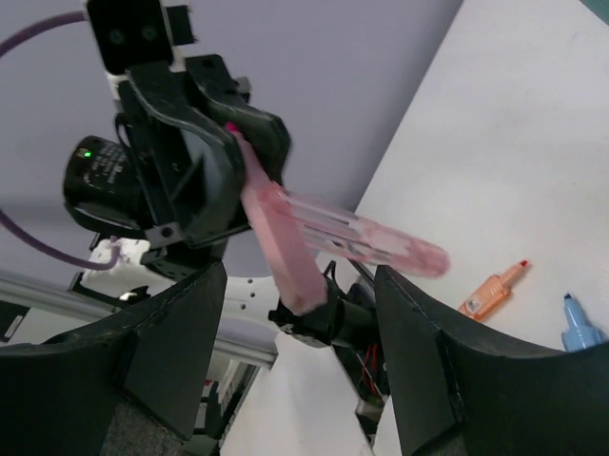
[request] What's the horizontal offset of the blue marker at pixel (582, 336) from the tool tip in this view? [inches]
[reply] right 8.3 inches
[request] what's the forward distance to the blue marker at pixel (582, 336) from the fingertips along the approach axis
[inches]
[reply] 1.4 inches
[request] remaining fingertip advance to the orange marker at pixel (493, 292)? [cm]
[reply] 10.8 centimetres
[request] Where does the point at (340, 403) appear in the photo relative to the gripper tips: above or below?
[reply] below
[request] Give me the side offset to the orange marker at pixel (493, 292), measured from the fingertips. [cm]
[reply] right 18.5 centimetres
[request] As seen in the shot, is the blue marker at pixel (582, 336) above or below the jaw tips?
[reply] below
